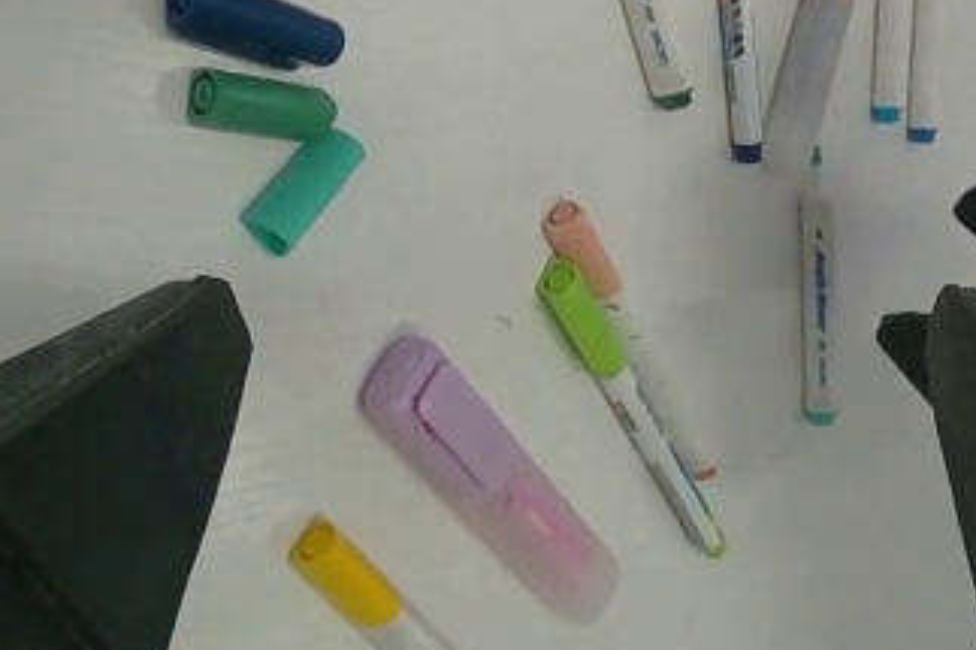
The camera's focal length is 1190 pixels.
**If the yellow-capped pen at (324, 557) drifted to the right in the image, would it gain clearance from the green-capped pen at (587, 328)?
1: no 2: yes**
1: no

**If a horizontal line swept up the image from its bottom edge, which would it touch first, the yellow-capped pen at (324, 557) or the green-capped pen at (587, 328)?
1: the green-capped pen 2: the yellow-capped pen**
2: the yellow-capped pen

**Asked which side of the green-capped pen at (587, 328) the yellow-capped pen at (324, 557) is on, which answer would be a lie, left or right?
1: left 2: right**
2: right

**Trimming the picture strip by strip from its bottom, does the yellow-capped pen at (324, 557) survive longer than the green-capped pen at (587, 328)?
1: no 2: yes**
1: no

